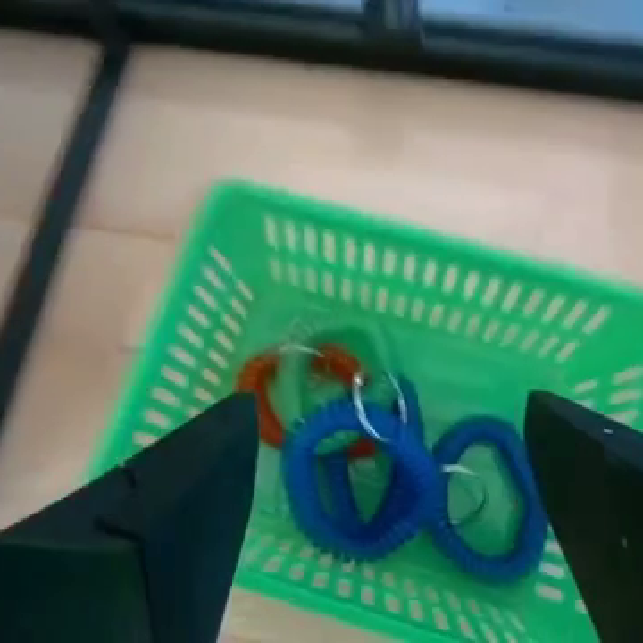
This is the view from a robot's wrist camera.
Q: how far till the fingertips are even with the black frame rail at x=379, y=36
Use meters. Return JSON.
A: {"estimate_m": 0.187}
